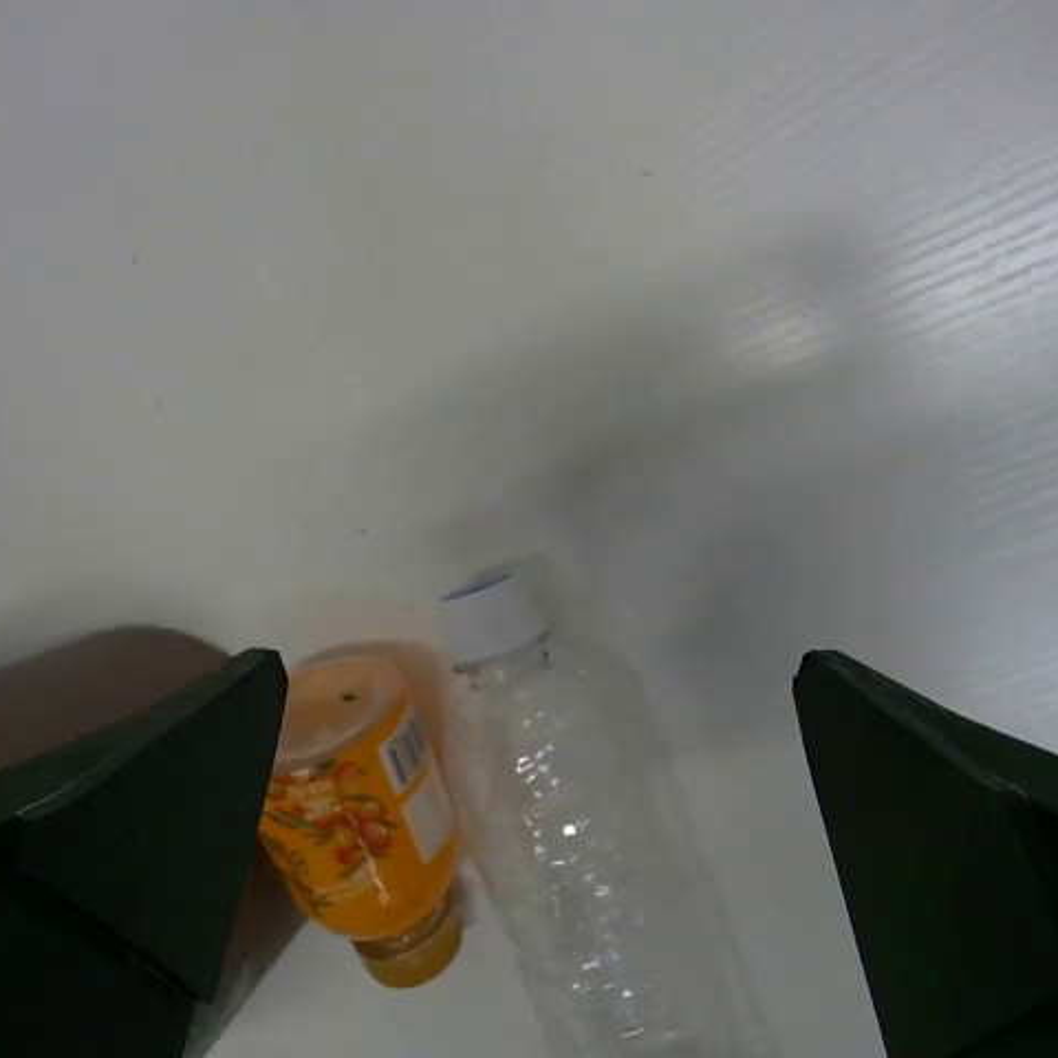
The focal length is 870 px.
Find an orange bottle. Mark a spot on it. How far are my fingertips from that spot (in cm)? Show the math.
Where the fingertips would meet: at (537, 665), depth ~ 14.9 cm
Orange bottle: at (358, 832), depth ~ 27.2 cm
Ahead = object depth - fingertip depth = 27.2 - 14.9 = 12.3 cm
Right of the fingertips ~ -5.9 cm
Down from the fingertips ~ 7.1 cm
Distance = sqrt(ahead**2 + right**2 + down**2) = sqrt(12.3**2 + (-5.9)**2 + 7.1**2) = 15.4 cm
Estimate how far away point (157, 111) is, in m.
0.305
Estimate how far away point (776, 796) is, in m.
0.295
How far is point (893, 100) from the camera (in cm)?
23.5
